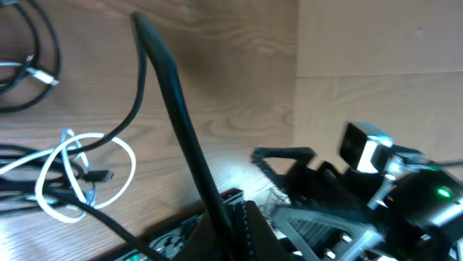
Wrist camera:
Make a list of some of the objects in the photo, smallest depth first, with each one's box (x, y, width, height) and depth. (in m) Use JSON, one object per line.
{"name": "black cable", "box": [131, 12, 111, 248], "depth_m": 0.061}
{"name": "black cable", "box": [0, 0, 61, 113], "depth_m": 0.270}
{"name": "black cable", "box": [0, 144, 38, 10], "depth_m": 0.288}
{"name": "white cable", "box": [0, 56, 59, 30], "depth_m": 0.294}
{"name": "white cable", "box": [0, 128, 136, 95], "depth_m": 0.326}

